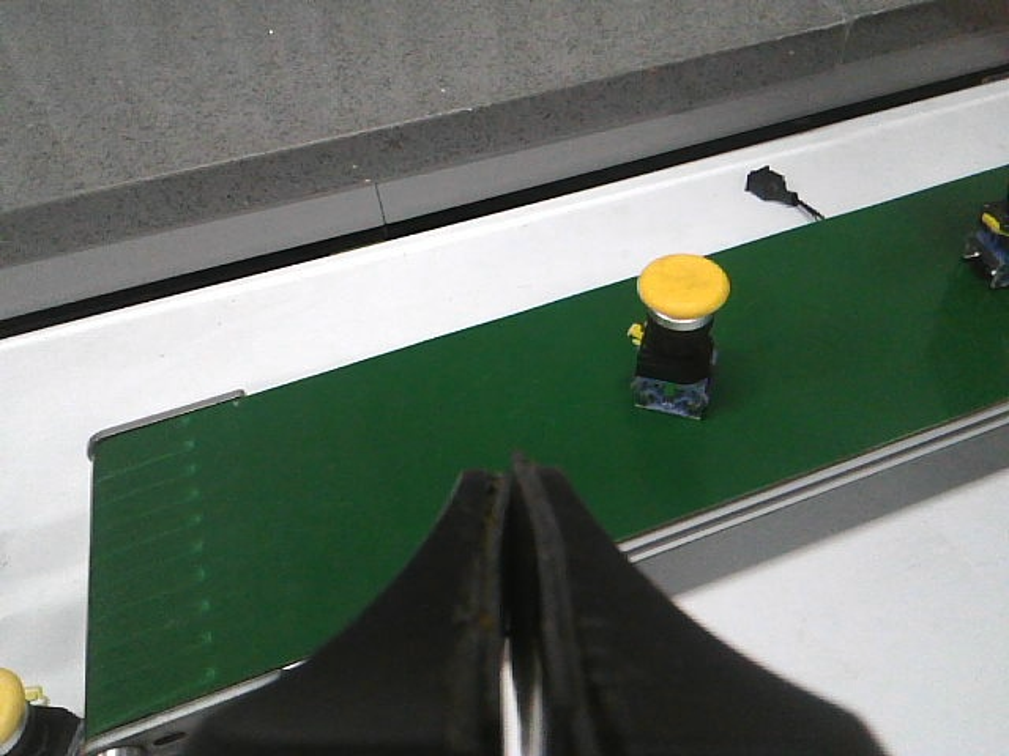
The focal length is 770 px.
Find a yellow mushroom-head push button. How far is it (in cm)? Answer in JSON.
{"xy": [681, 287], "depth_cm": 32.1}
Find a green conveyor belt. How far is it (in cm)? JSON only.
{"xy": [254, 518], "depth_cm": 35.1}
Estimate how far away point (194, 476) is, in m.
0.37
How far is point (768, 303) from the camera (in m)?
0.42
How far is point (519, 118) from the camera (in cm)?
54.5
